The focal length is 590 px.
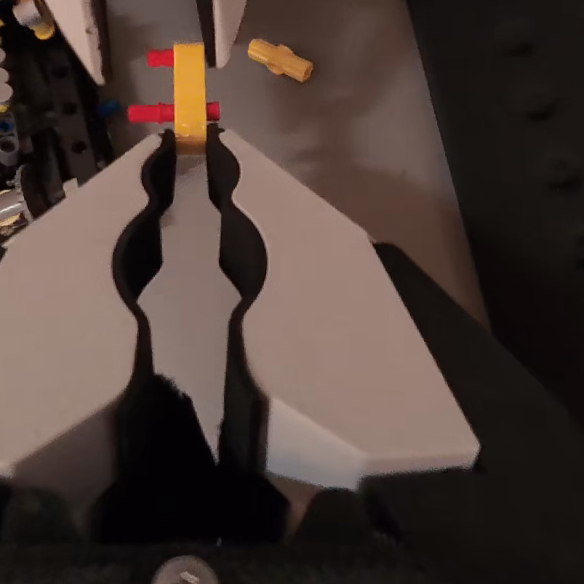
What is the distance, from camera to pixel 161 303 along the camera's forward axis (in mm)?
197

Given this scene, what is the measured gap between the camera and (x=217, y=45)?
13.7cm

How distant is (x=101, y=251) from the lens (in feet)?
0.296

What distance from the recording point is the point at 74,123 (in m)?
0.184

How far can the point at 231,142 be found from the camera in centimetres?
11.9

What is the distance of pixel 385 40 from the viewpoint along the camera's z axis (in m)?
0.203

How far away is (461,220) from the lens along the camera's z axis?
0.626ft

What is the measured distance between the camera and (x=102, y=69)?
0.439 ft
